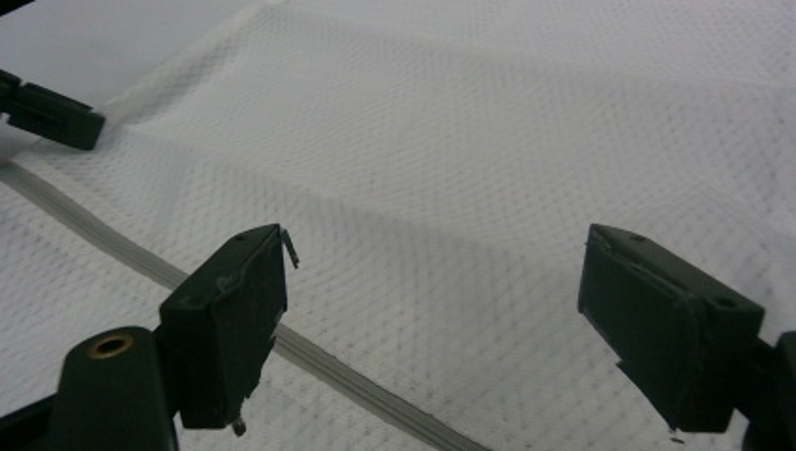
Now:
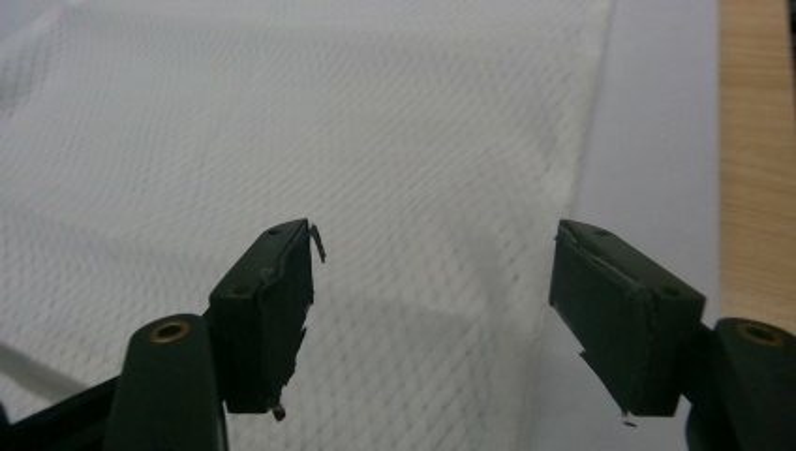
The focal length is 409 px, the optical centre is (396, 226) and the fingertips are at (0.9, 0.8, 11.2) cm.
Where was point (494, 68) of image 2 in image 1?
[703, 113]
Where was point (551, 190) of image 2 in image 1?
[779, 229]
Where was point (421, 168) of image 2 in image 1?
[630, 189]
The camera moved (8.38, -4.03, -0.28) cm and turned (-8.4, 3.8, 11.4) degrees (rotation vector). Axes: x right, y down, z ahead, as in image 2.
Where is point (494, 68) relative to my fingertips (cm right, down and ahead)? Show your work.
In image 1: (703, 113)
Lens distortion: small
With the camera's turn undone = (703, 113) rotated by (8.4, -3.8, -11.4) degrees = (646, -6)
Disparity in x = 646 - 494 = 152 px
Pixels from centre = 646 - 396 = 250 px
Depth = (focal length * move right - pixels from centre * move ahead) / disparity = (409 * 8.38 - 250 * (-0.28)) / 152 = (3427.42 - (-70)) / 152 = 3497.42 / 152 = 23.0 cm
Right of the camera = (x - centre x) * depth / focal length = (494 - 396) * 23.0 / 409 = 5.5 cm
Down from the camera = (y - centre y) * depth / focal length = (68 - 226) * 23.0 / 409 = -8.9 cm
Offset = (right, down, depth) - fingertips = (5.5, -8.9, 23.0) - (0.9, 0.8, 11.2) = (4.6, -9.7, 11.8) cm
Would closing now pinch that exact spot? no
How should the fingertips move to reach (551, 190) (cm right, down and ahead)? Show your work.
In image 1: (779, 229)
Lens distortion: small
With the camera's turn undone = (779, 229) rotated by (8.4, -3.8, -11.4) degrees = (727, 100)
Disparity in x = 727 - 551 = 176 px
Pixels from centre = 727 - 396 = 331 px
Depth = (focal length * move right - pixels from centre * move ahead) / disparity = (409 * 8.38 - 331 * (-0.28)) / 176 = (3427.42 - (-92.68)) / 176 = 3520.1 / 176 = 20.0 cm
Right of the camera = (x - centre x) * depth / focal length = (551 - 396) * 20.0 / 409 = 7.6 cm
Down from the camera = (y - centre y) * depth / focal length = (190 - 226) * 20.0 / 409 = -1.8 cm
Offset = (right, down, depth) - fingertips = (7.6, -1.8, 20.0) - (0.9, 0.8, 11.2) = (6.7, -2.6, 8.8) cm
Would closing now pinch that exact spot? no
